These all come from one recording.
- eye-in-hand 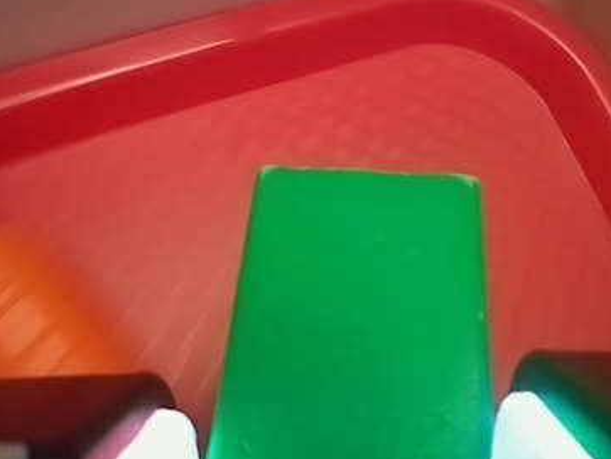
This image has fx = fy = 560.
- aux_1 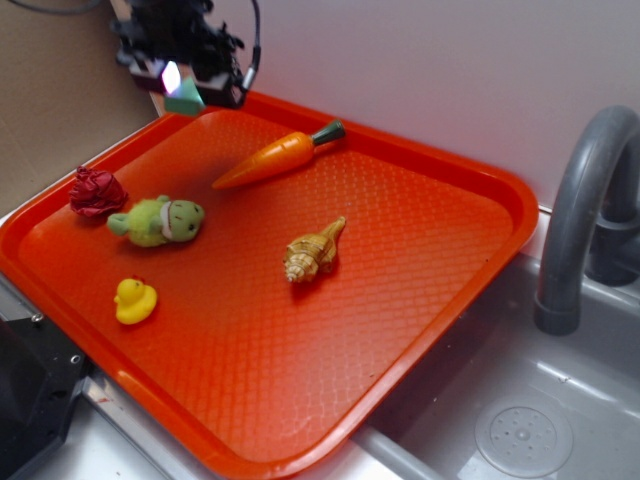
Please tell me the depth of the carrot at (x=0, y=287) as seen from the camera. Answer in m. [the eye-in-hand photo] 0.121 m
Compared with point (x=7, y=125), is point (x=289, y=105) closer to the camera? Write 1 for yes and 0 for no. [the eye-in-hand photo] 0
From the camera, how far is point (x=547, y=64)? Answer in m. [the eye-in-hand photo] 0.172 m
